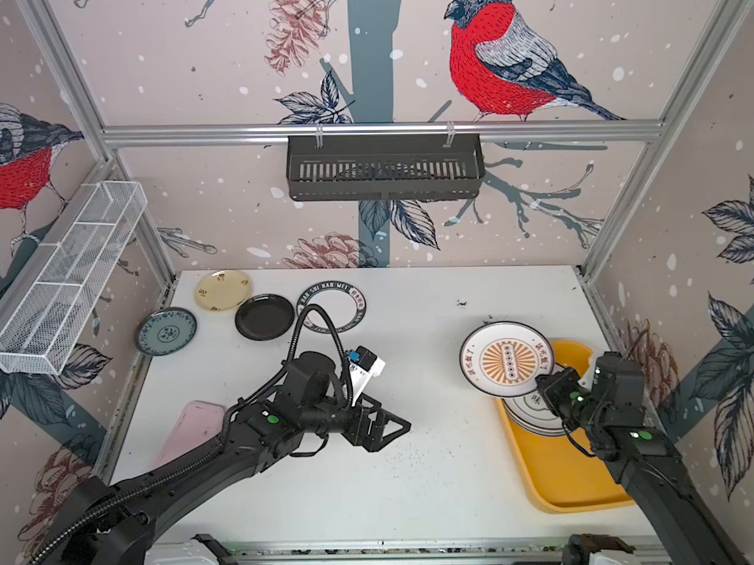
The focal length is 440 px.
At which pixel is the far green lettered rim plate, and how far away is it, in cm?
(357, 296), 115.9 cm
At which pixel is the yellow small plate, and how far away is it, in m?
(231, 289), 1.185 m
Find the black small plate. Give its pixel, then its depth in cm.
(266, 316), 110.1 cm
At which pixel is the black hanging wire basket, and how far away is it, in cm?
(450, 166), 95.0 cm
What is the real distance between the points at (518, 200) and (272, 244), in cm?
65.0
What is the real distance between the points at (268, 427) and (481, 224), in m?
0.817
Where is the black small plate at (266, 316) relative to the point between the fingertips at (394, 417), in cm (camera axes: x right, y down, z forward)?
-29.0, -17.0, 33.2
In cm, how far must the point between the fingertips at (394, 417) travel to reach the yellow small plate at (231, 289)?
62.5
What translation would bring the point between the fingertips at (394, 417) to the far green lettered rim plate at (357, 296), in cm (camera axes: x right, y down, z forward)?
-6.4, -22.1, 38.9
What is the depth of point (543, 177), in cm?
105.8
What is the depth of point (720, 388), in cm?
81.1
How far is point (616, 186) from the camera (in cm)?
106.7
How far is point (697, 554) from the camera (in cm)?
45.3
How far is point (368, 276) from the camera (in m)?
1.235
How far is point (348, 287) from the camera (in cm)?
117.9
